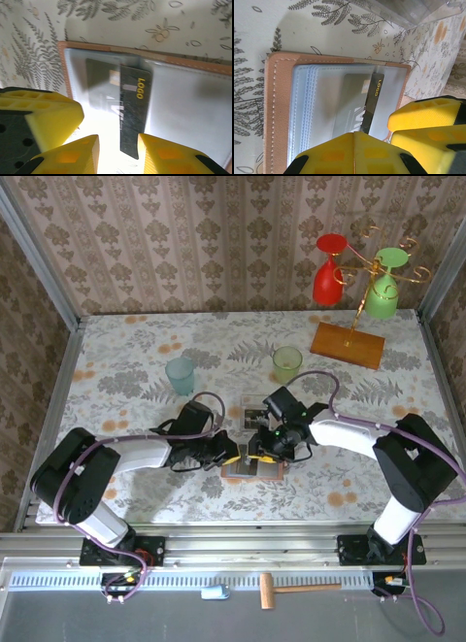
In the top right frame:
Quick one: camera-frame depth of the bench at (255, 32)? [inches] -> Approximately 2.3 in
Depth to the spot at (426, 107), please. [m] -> Approximately 0.128 m
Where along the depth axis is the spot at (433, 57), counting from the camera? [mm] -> Approximately 285 mm
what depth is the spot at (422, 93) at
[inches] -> Approximately 12.3 in
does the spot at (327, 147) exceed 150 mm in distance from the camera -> No
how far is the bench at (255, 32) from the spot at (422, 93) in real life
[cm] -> Approximately 32.3 cm
